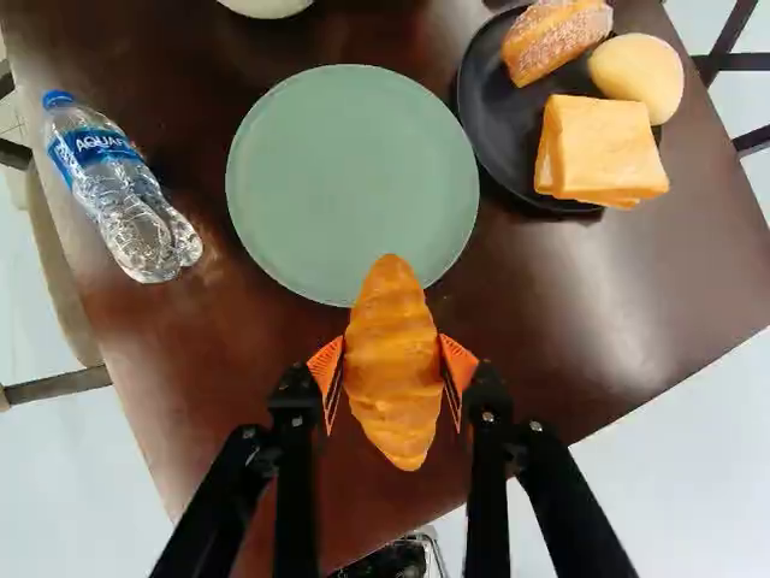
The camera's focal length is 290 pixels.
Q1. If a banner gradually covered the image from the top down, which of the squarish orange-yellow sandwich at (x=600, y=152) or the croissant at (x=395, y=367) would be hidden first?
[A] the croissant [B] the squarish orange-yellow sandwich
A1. B

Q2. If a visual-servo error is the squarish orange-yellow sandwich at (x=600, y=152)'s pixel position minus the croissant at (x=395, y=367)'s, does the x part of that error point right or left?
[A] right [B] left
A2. A

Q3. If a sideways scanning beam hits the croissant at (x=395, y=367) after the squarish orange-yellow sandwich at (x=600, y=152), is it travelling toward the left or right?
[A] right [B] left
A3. B

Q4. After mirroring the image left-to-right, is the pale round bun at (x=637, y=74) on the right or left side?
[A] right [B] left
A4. B

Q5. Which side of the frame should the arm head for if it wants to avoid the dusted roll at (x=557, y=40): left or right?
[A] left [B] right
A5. A

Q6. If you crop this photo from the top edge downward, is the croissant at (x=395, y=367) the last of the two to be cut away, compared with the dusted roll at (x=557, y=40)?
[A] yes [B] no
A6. A

